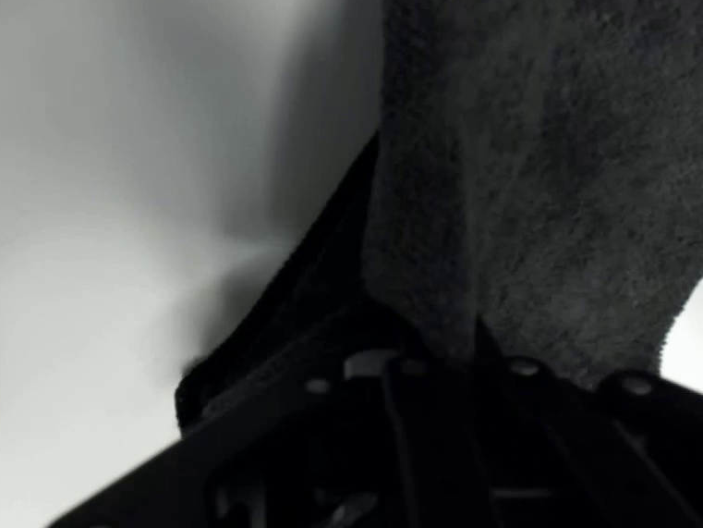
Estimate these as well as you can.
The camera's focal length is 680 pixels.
[request] What's the straight distance from pixel (185, 16) over to the black towel at (592, 141)? Round it. Tell me briefly.
[reply] ~11 cm
[request] What's the straight distance from pixel (135, 283) over to pixel (333, 51)? Round it. Tell me briefly.
[reply] ~8 cm
[request] What's the straight distance from pixel (585, 85) over to pixel (451, 59)? Round it. Tell me briefly.
[reply] ~4 cm
